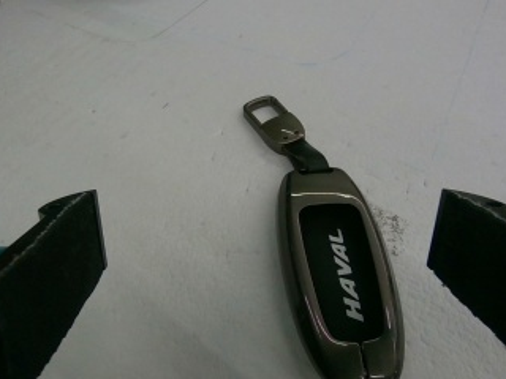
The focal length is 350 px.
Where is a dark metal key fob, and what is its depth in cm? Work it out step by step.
Position in the image: (337, 272)
Edges: (280, 249), (375, 226)
Span in the image = √((375 − 280)² + (249 − 226)²) = 98 px
Real span ≈ 3.9 cm
Distance from the camera = focal length × real span / span in the image = 350 × 3.9 / 98 = 13.9 cm
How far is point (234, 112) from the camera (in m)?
0.203
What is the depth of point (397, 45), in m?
0.236
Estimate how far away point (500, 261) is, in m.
0.071
